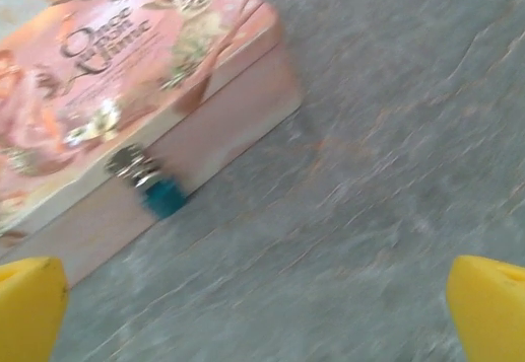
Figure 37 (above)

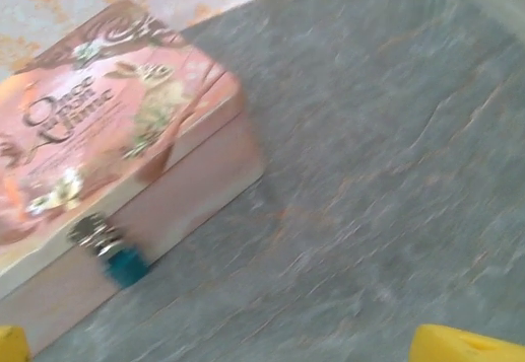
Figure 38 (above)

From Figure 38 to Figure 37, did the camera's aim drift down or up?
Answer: Down
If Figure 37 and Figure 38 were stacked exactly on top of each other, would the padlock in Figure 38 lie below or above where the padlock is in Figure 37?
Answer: Below
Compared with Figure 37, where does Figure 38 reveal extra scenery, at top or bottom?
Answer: Top
